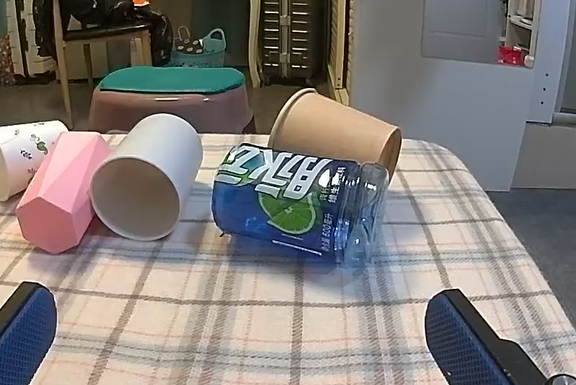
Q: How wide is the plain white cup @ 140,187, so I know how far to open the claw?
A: Probably around 0.063 meters.
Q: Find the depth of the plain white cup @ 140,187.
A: I'd estimate 0.309 meters.
